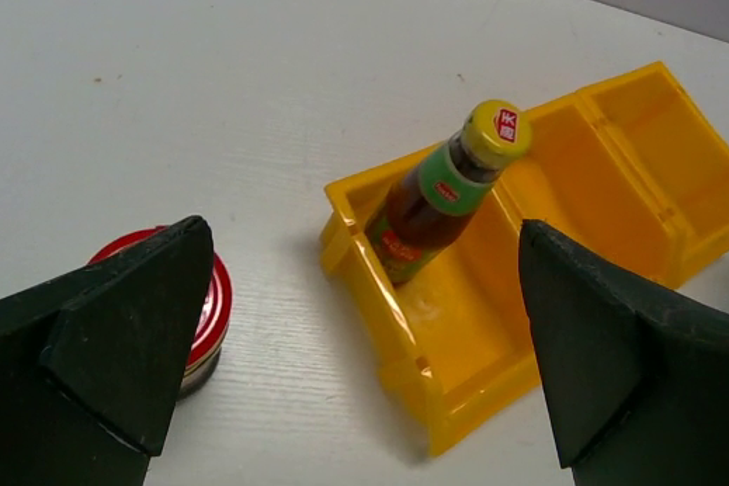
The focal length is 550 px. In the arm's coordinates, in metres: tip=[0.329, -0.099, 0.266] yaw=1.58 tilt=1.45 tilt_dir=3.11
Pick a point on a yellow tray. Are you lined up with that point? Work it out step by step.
Yellow tray: pixel (628, 170)
Where the gripper would land if it went straight down: (248, 390)
Offset right in the image ≈ 0.266 m
Offset up in the image ≈ 0.167 m
Image right, in the arm's axes = (cos(yaw), sin(yaw)) = (cos(1.58), sin(1.58)) = (-0.009, 1.000)
Image up, in the arm's axes = (-sin(yaw), cos(yaw)) = (-1.000, -0.009)
Move = offset right · image right + offset up · image up = 0.266 · (-0.009, 1.000) + 0.167 · (-1.000, -0.009) = (-0.169, 0.264) m
New position = tip + move = (0.329, -0.099) + (-0.169, 0.264) = (0.160, 0.165) m
Length of the move = √((-0.169)² + 0.264²) = 0.313 m
Lined up (within 0.02 m)? 0.313 ≥ 0.02, so no
